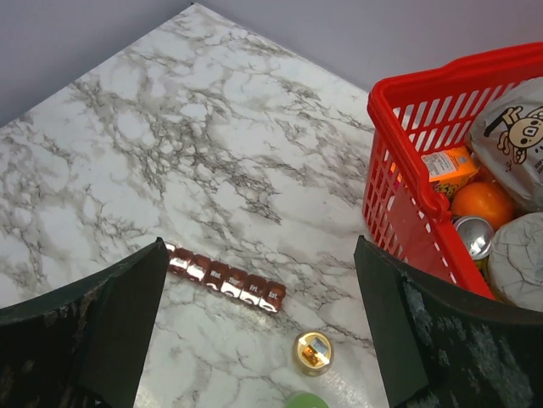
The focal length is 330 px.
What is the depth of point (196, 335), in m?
0.455
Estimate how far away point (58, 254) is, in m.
0.515
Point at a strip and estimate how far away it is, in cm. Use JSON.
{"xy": [225, 278], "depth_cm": 46.8}
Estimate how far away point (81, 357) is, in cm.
8.3
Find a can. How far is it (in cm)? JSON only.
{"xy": [473, 235], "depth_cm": 36.2}
